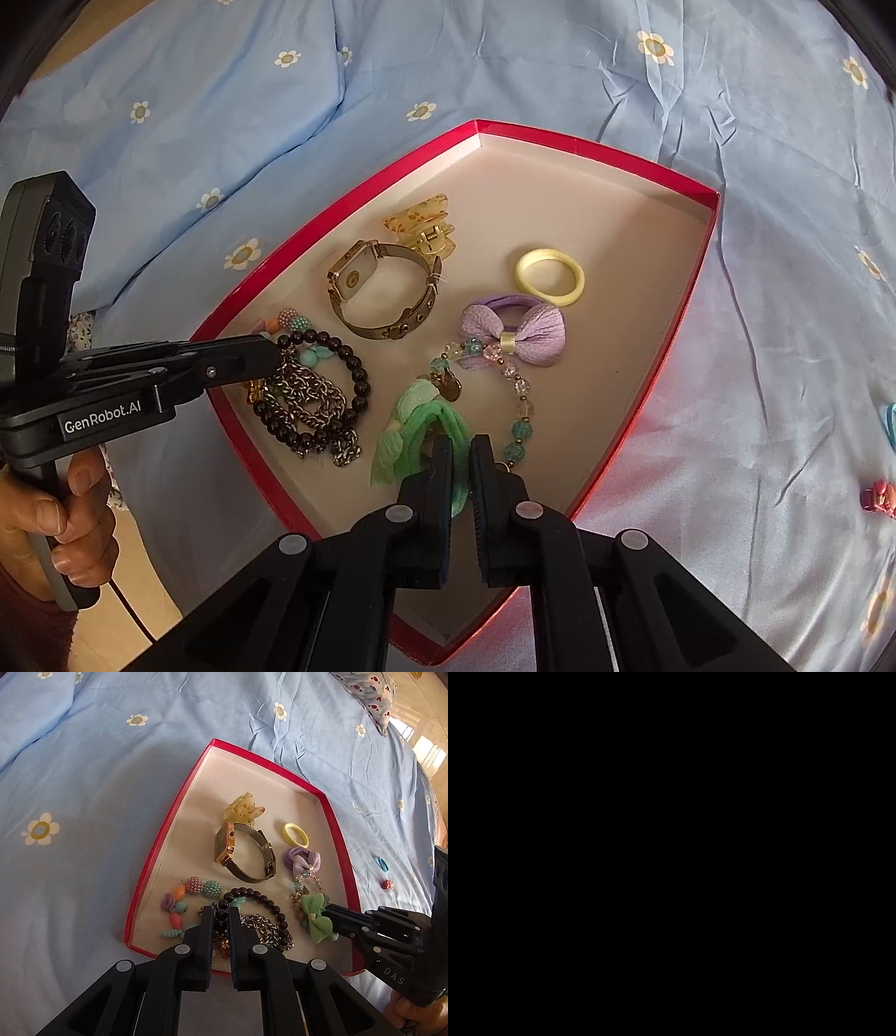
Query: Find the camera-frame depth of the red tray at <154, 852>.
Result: 118 mm
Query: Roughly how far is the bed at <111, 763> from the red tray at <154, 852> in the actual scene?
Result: 204 mm
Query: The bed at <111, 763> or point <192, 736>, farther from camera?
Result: point <192, 736>
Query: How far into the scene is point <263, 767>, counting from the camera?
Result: 276 mm
